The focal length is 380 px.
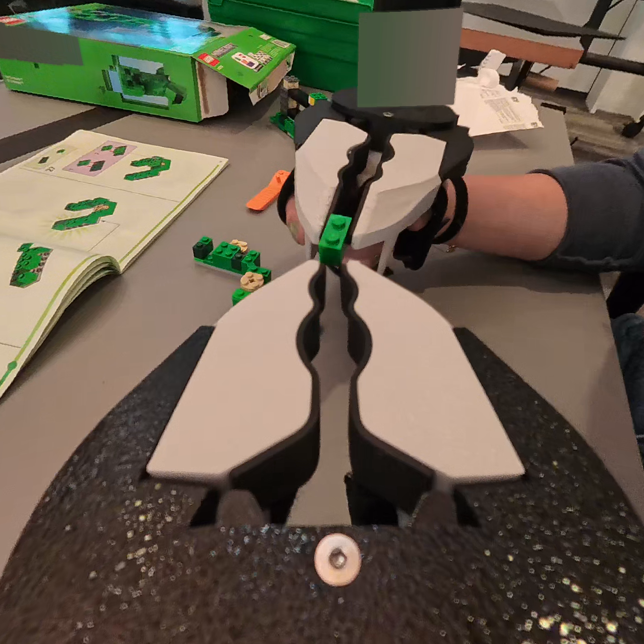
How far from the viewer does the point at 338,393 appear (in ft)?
0.768

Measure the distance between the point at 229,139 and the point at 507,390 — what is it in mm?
474

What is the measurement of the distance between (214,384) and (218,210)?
305 millimetres

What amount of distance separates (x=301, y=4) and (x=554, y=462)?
2.277 ft

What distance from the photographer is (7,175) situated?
355 millimetres

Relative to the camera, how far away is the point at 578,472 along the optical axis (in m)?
0.065

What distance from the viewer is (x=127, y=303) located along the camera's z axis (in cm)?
26.7

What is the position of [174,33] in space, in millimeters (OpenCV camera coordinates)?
(-194, -380, 484)

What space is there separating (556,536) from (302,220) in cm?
12.1

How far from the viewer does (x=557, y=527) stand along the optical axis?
5.8cm

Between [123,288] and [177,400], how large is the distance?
0.754 ft

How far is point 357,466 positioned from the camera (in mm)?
78

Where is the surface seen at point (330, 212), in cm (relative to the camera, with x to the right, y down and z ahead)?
(0.3, -4.2, 14.2)

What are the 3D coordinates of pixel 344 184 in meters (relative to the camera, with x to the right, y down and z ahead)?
(0.010, -0.059, 0.159)

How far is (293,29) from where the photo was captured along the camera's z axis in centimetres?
57.3

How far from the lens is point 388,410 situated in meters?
0.076

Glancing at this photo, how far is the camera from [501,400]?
77 millimetres

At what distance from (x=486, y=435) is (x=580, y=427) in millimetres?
209
